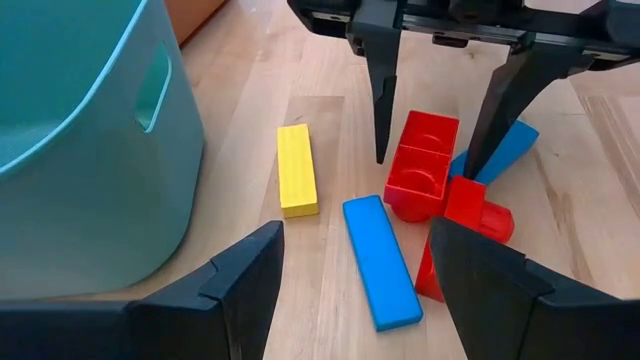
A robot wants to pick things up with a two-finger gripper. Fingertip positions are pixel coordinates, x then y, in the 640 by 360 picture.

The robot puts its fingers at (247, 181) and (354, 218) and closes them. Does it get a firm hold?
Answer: No

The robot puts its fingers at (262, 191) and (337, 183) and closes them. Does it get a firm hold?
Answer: Yes

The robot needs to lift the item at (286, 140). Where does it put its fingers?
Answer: [[266, 176], [329, 167]]

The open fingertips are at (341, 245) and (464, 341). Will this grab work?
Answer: No

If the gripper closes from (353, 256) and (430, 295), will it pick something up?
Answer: No

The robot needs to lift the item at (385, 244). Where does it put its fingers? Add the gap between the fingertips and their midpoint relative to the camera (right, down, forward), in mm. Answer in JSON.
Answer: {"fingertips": [[347, 285], [426, 257]], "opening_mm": 48, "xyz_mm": [37, 50, 184]}

